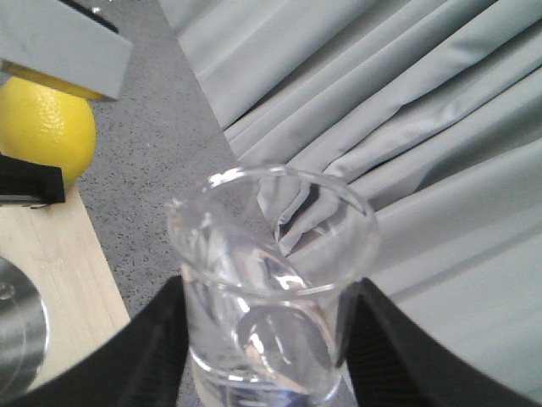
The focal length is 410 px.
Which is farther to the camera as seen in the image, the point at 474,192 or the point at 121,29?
the point at 121,29

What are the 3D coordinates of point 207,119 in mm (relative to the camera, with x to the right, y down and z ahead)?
(-104, -118, 649)

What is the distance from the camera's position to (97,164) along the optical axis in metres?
0.405

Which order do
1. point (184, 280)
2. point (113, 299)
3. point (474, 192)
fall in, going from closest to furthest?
point (184, 280)
point (113, 299)
point (474, 192)

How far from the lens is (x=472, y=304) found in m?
0.542

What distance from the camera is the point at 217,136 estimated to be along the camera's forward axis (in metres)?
0.646

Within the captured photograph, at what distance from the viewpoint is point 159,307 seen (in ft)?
0.310

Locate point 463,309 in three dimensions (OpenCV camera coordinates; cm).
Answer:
(24.8, 14.9, 54.7)

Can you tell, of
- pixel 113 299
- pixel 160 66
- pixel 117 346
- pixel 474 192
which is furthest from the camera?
pixel 160 66

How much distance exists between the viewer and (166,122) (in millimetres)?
548

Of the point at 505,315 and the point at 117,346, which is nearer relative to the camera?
the point at 117,346

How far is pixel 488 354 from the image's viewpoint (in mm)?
508

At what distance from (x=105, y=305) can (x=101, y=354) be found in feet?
0.842

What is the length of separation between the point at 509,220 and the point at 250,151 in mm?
367

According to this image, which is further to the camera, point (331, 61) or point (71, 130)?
point (331, 61)

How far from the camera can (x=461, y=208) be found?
521 mm

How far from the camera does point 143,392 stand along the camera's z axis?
2.91 inches

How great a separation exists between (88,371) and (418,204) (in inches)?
19.97

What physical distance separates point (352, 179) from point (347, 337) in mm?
469

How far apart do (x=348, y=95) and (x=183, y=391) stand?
0.411 meters

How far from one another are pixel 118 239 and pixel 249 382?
0.309 meters

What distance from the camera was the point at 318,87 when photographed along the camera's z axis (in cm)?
59.0

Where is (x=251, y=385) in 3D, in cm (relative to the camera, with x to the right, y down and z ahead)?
(-0.5, 4.5, 9.9)
